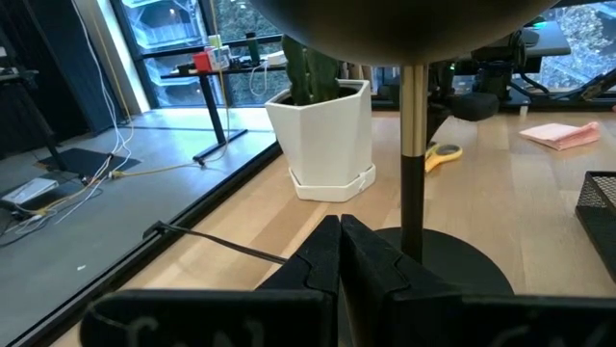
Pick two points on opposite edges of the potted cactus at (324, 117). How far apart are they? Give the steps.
True size ≈ 13.0 cm
Opposite edges: (271, 121), (370, 115)
Apparent size = sqrt((370 - 271)^2 + (121 - 115)^2) = 99 px
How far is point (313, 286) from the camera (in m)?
0.060
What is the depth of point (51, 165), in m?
3.304
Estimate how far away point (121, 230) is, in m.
2.079
